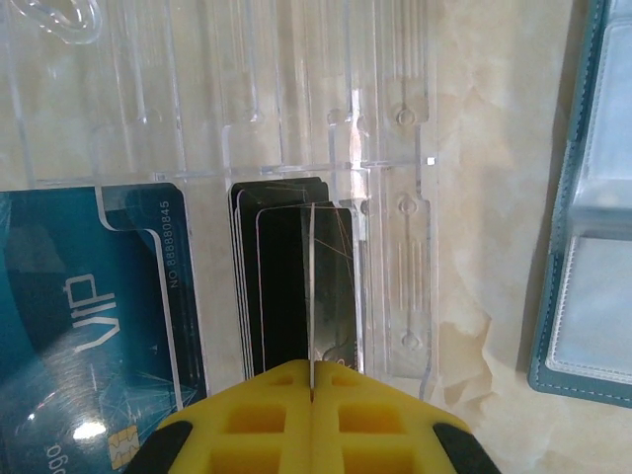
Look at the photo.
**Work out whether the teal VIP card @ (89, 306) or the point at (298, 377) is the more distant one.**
teal VIP card @ (89, 306)

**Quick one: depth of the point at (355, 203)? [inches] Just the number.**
6.8

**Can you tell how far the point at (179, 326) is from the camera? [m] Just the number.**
0.123

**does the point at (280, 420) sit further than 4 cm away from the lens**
yep

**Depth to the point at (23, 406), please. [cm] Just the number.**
9.6

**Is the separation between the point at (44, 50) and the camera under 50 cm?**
yep

